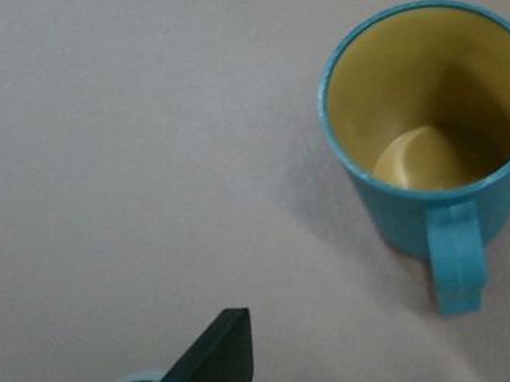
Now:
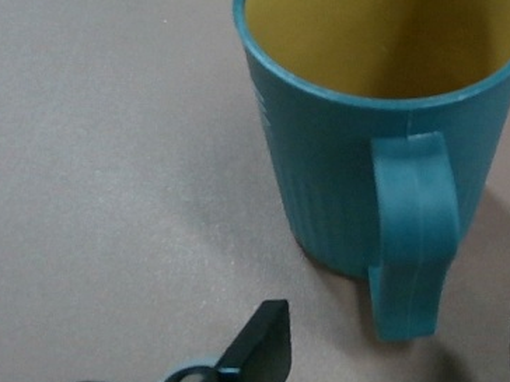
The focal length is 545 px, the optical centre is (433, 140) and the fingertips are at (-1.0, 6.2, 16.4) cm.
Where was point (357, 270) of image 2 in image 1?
[424, 255]
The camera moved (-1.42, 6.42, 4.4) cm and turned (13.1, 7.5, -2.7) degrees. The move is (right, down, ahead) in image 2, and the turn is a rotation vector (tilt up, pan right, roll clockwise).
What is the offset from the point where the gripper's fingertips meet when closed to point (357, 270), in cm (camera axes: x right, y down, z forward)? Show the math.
In image 1: (424, 255)
Lens distortion: small
Corrected for the turn = (424, 255) rotated by (-13.1, -7.5, 2.7) degrees = (339, 394)
Parallax in y = 394 − 270 = 124 px
Pixels from centre = 394 − 140 = 254 px
Depth = (focal length × move down − pixels from centre × move ahead) / parallax = (545 × 6.42 − 254 × 4.4) / 124 = (3498.9 − 1117.6) / 124 = 2381.3 / 124 = 19.2 cm
Right of the camera = (x − centre x) × depth / focal length = (357 − 433) × 19.2 / 545 = -2.7 cm
Down from the camera = (y − centre y) × depth / focal length = (270 − 140) × 19.2 / 545 = 4.6 cm
Offset = (right, down, depth) − fingertips = (-2.7, 4.6, 19.2) − (-1.0, 6.2, 16.4) = (-1.7, -1.6, 2.8) cm
Between the fingers? no
